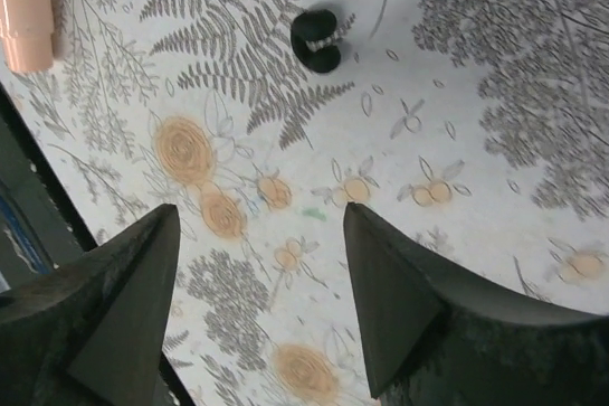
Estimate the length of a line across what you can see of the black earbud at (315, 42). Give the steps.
Real size ≈ 2.5 cm
Edge pixels: (312, 12), (318, 72)
Apparent size = √((318 - 312)² + (72 - 12)²) = 60 px
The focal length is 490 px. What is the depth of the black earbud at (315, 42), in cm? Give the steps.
Depth = focal length × real size / apparent size = 490 × 2.5 / 60 = 20.4 cm
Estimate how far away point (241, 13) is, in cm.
22.0
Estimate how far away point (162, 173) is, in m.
0.280
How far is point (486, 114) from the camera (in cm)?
18.5
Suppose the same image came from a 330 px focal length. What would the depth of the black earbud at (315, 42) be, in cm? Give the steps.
Depth = focal length × real size / apparent size = 330 × 2.5 / 60 = 13.8 cm
